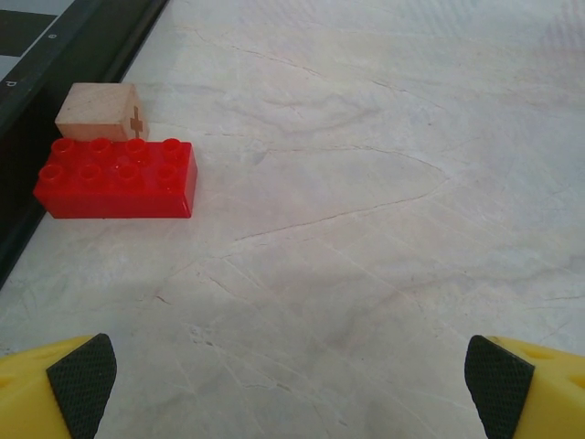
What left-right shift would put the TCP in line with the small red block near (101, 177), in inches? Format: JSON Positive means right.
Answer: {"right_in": -3.2}
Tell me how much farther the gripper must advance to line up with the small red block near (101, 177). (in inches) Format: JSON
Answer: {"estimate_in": 3.2}
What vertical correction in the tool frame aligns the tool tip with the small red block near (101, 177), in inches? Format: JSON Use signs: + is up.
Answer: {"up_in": 0.8}
